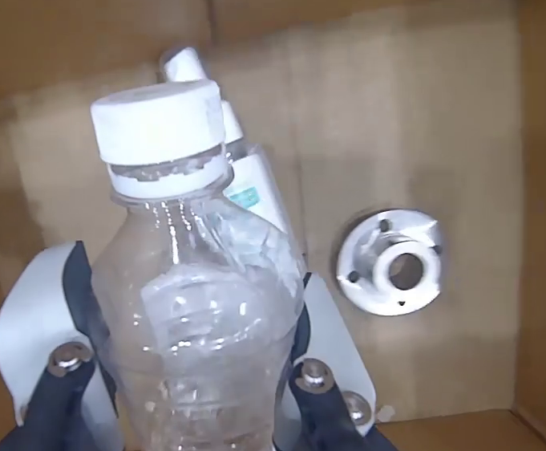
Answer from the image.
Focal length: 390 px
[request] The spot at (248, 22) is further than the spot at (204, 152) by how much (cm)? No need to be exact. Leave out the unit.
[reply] 9
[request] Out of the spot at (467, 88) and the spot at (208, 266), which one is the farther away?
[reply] spot at (467, 88)
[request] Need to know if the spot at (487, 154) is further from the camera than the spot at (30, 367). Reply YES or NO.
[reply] YES
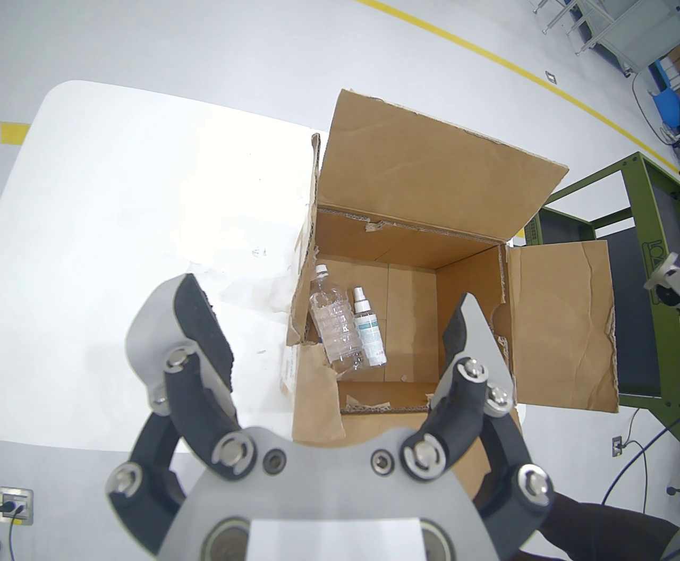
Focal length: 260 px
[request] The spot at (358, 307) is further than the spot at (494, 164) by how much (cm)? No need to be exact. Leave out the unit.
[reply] 16
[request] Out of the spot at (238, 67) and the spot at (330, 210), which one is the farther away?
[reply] spot at (238, 67)
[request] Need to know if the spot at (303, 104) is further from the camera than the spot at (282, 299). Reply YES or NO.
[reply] YES
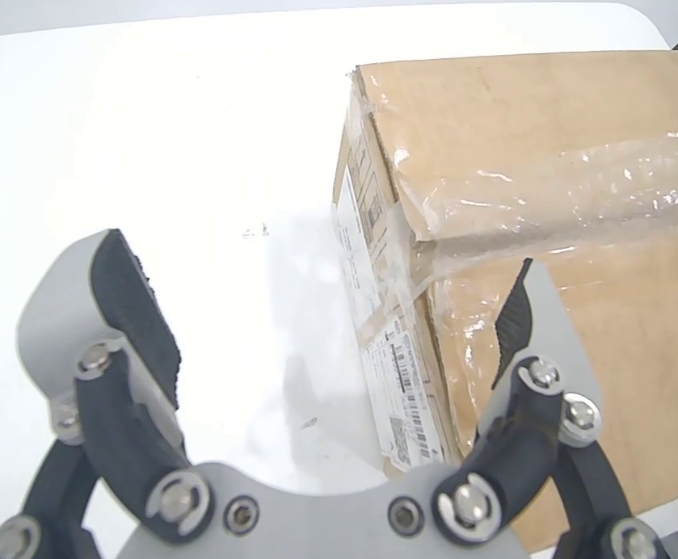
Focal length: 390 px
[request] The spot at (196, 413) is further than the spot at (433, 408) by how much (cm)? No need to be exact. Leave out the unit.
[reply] 12
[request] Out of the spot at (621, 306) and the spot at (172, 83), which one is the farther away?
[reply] spot at (172, 83)
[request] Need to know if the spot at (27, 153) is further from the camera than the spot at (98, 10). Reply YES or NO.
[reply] NO
